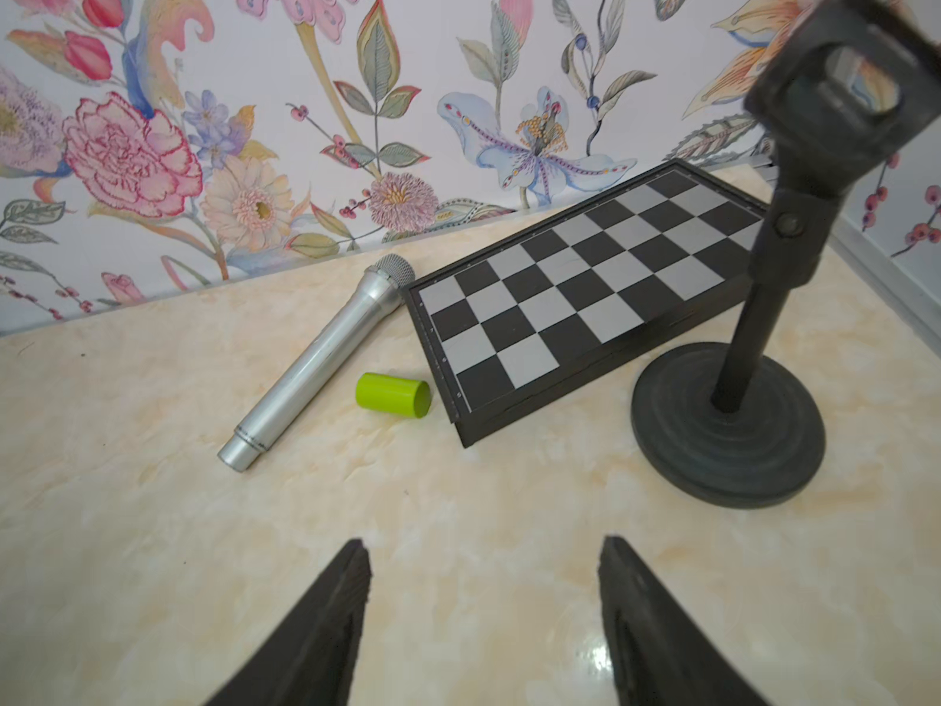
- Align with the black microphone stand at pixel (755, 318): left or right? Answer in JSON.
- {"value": "right"}
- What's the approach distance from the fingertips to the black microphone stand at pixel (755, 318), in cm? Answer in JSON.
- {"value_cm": 13}
